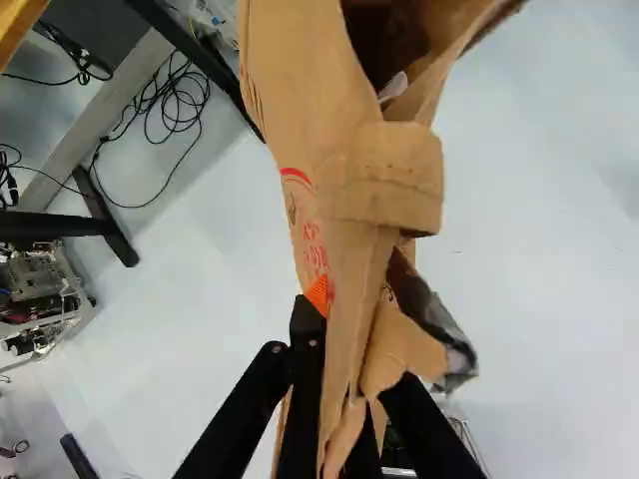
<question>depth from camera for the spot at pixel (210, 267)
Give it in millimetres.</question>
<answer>1061</answer>
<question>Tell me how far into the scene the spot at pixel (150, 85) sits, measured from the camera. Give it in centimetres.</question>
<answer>107.7</answer>
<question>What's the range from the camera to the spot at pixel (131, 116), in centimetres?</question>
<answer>110.8</answer>
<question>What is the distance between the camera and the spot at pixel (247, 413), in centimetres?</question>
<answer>9.4</answer>
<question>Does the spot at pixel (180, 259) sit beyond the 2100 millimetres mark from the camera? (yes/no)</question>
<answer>No</answer>
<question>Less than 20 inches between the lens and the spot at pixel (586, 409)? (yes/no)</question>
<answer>No</answer>
